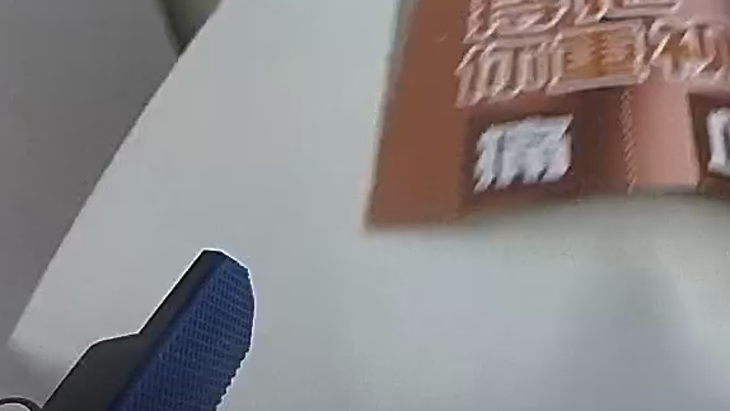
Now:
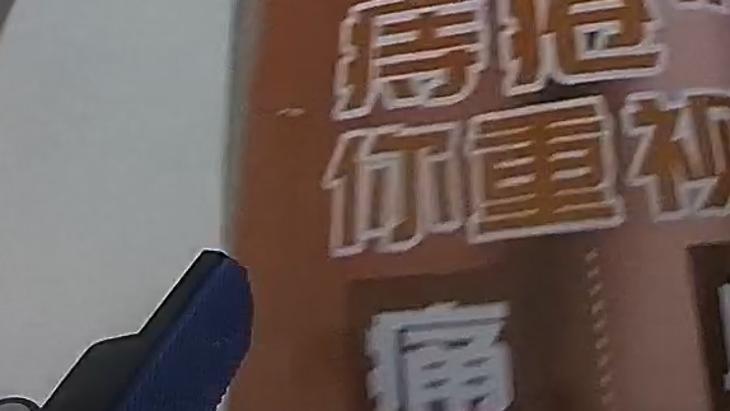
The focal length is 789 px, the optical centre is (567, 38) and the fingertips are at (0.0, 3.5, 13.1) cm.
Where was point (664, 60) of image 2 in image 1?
[679, 4]
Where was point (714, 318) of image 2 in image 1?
[703, 129]
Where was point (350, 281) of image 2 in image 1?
[469, 117]
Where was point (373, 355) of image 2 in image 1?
[480, 151]
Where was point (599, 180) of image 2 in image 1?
[632, 60]
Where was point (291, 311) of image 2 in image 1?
[426, 139]
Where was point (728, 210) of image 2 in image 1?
[716, 78]
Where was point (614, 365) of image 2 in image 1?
[636, 152]
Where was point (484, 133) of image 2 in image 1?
[563, 42]
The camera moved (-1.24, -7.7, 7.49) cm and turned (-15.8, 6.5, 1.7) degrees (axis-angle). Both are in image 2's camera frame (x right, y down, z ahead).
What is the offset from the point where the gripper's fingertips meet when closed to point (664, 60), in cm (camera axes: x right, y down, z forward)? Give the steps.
Same point in image 1: (679, 4)
Lens distortion: small
With the camera's turn undone = (679, 4) rotated by (15.8, -6.5, -1.7) degrees = (587, -223)
Shift in y = -223 - 60 = -283 px
Pixels from centre = -223 - 38 = -261 px
Depth = (focal length * move down - pixels from centre * move ahead) / shift = (789 * (-7.7) - (-261) * 7.49) / (-283) = (-6075.3 - (-1954.89)) / (-283) = -4120.41 / (-283) = 14.6 cm
Right of the camera = (x - centre x) * depth / focal length = (664 - 567) * 14.6 / 789 = 1.8 cm
Down from the camera = (y - centre y) * depth / focal length = (60 - 38) * 14.6 / 789 = 0.4 cm
Offset = (right, down, depth) - fingertips = (1.8, 0.4, 14.6) - (0.0, 3.5, 13.1) = (1.8, -3.1, 1.5) cm
If I closed now, would that point be between the fingertips? no
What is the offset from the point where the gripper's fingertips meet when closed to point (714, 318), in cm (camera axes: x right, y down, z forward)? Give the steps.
Same point in image 1: (703, 129)
Lens distortion: large, but it has little effect on this depth
With the camera's turn undone = (703, 129) rotated by (15.8, -6.5, -1.7) degrees = (612, -93)
Shift in y = -93 - 318 = -411 px
Pixels from centre = -93 - 38 = -131 px
Depth = (focal length * move down - pixels from centre * move ahead) / shift = (789 * (-7.7) - (-131) * 7.49) / (-411) = (-6075.3 - (-981.19)) / (-411) = -5094.11 / (-411) = 12.4 cm
Right of the camera ≈ 2.4 cm
Down from the camera ≈ 4.7 cm
Offset = (right, down, depth) - fingertips = (2.4, 4.7, 12.4) - (0.0, 3.5, 13.1) = (2.4, 1.2, -0.7) cm
If I closed now, would that point be between the fingertips? maybe
